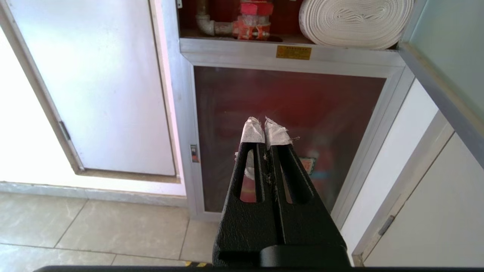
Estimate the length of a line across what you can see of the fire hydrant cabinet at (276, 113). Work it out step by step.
Actual span ≈ 70.2 cm
Endpoints: (174, 113), (396, 113)
Span in pixels = 396 − 174 = 222 px
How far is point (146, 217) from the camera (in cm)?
134.3
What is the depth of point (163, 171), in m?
1.31
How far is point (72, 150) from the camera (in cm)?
126.4
